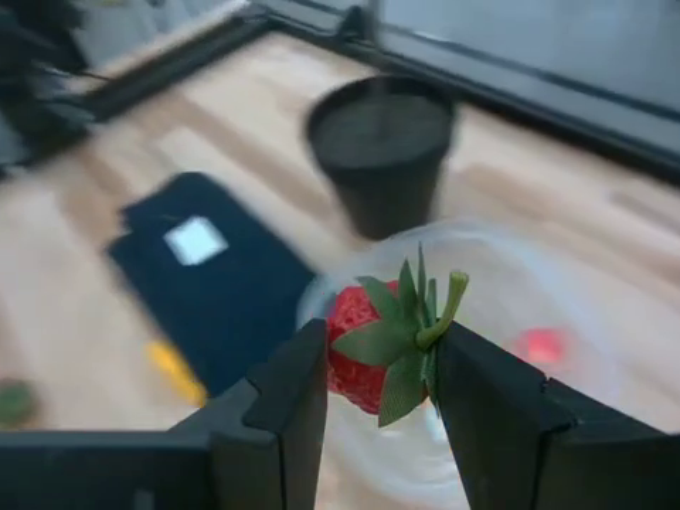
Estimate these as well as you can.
- What depth does the camera see the red strawberry at [376, 344] at? No need to be exact. Don't use digits.
- Ten centimetres
- the depth at the spot at pixel [174, 193]? No need to be exact. Don't use digits.
- Forty-six centimetres
- Of the spot at pixel [621, 407] and the spot at pixel [241, 268], is the latter farther from the camera?
- Yes
- From the camera, how far is the spot at pixel [250, 282]? No need to be exact. Don't use digits.
- Thirty-eight centimetres
- How much depth separates the spot at pixel [383, 442] from the spot at pixel [258, 170]? No need to be exact. Don't use digits.
- Twenty centimetres
